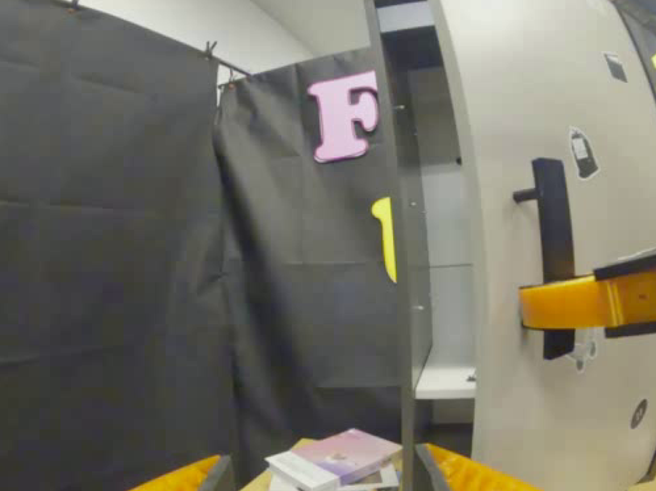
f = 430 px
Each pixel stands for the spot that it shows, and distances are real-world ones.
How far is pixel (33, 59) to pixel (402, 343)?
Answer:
roughly 118.1 cm
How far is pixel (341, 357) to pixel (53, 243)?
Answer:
roughly 86.5 cm
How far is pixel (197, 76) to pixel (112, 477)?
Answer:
roughly 153.2 cm
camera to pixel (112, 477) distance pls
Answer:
roughly 87.5 cm
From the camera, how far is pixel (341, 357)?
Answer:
roughly 119.2 cm
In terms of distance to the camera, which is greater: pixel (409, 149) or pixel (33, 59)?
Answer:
pixel (33, 59)
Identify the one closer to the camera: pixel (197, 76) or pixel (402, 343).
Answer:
pixel (402, 343)
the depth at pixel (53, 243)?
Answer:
roughly 87.6 cm
